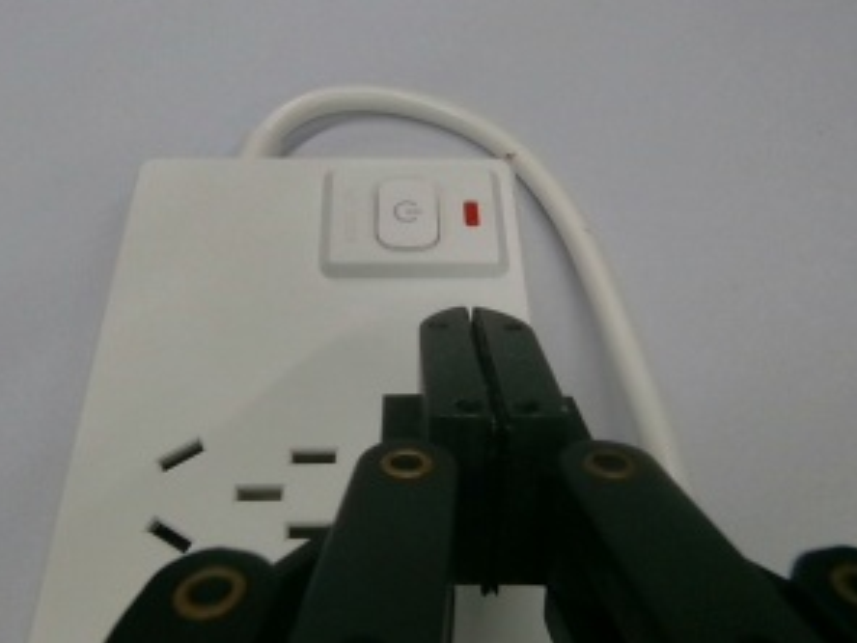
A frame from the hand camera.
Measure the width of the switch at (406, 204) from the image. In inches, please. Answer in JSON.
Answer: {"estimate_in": 0.5}
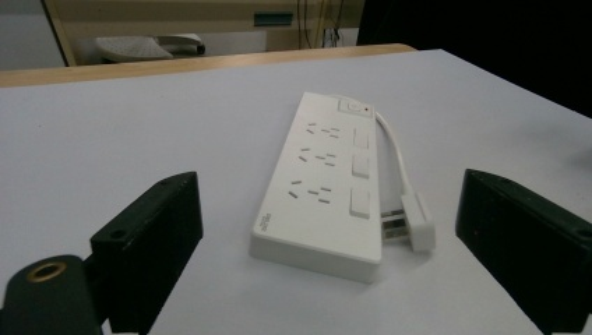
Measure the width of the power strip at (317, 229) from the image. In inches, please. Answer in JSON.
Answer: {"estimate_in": 3.3}
